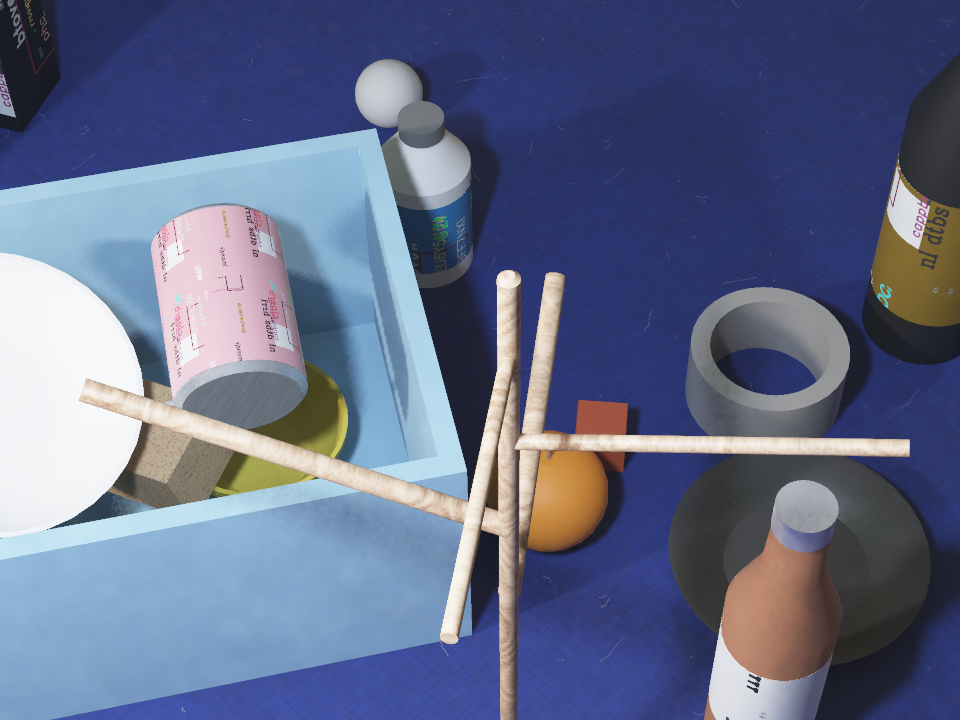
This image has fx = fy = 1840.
Which of the two, the can seen at (228, 315) or the bottle seen at (431, 193), is further from the camera?
Answer:
bottle
i need the depth for the point at (912, 83)
(Unit: centimeters) Just the number.
Answer:
138
Find the distance between the point at (141, 215) and the camera. (Unit: centimeters) Just the number.
Answer:
112
